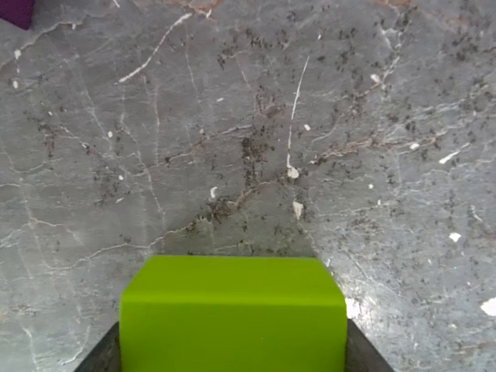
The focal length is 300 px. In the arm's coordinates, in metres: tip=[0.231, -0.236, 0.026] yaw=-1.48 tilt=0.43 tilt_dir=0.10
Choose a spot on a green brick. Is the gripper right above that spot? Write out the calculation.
Green brick: at (232, 333)
Spot straight below the gripper: (232, 341)
Offset right in the image: about 0.000 m
Offset up in the image: about 0.011 m
Image right, in the arm's axes = (cos(yaw), sin(yaw)) = (cos(-1.48), sin(-1.48)) = (0.091, -0.996)
Image up, in the arm's axes = (-sin(yaw), cos(yaw)) = (0.996, 0.091)
Move = offset right * image right + offset up * image up = 0.000 * (0.091, -0.996) + 0.011 * (0.996, 0.091) = (0.011, 0.001) m
New position = tip + move = (0.231, -0.236) + (0.011, 0.001) = (0.242, -0.235) m
Distance to move = sqrt(0.011^2 + 0.001^2) = 0.011 m
Lined up (within 0.02 m)? 0.011 < 0.02, so yes
